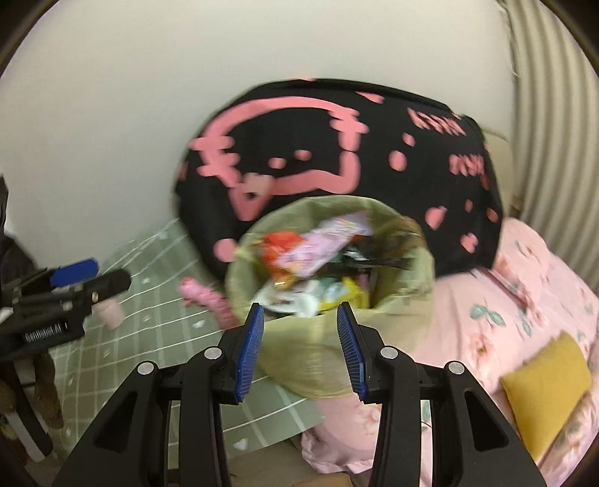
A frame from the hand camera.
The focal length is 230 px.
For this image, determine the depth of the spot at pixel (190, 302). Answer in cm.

36.4 centimetres.

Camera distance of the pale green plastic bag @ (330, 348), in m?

0.182 metres.

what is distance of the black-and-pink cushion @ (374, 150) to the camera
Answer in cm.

40.4 centimetres.

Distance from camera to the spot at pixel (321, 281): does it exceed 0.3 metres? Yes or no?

No.

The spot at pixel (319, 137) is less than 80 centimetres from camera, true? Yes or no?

Yes.

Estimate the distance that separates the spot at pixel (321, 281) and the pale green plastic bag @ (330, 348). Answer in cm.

7.7 centimetres.

